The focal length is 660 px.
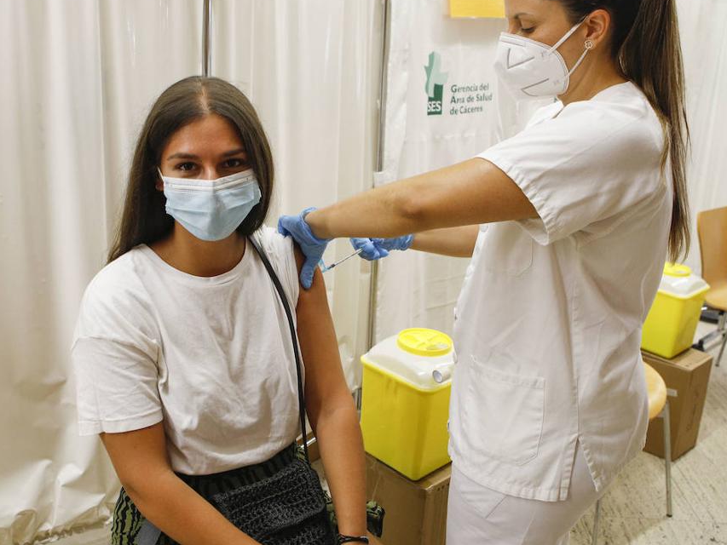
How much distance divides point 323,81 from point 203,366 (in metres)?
1.40

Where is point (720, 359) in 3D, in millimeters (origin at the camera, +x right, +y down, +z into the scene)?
(1988, 486, 3807)

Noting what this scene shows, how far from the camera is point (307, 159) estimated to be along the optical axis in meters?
2.34

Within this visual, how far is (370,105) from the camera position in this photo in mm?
2502

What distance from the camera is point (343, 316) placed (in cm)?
268

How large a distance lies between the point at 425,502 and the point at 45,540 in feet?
4.02

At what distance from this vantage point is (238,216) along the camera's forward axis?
1172 millimetres

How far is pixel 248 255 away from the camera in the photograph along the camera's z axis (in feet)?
4.20

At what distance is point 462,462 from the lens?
1231mm

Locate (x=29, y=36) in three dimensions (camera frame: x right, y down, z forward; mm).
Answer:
(-884, -626, 1679)

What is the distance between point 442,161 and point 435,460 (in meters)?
1.34

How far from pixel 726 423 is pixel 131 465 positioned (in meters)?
2.93

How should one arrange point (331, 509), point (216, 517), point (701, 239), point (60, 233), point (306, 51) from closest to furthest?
point (216, 517)
point (331, 509)
point (60, 233)
point (306, 51)
point (701, 239)

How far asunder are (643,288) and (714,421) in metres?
2.39

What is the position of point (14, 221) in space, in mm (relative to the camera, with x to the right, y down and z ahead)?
(-970, -141, 1768)

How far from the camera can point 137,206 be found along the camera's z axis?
121 centimetres

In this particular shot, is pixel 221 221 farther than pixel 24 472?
No

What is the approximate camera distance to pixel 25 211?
1.79m

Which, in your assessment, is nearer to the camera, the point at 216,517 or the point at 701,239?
the point at 216,517

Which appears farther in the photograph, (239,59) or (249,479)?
(239,59)

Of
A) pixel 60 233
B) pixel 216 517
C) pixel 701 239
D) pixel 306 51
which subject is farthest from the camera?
pixel 701 239

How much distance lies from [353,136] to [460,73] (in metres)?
0.56

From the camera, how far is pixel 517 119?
301cm
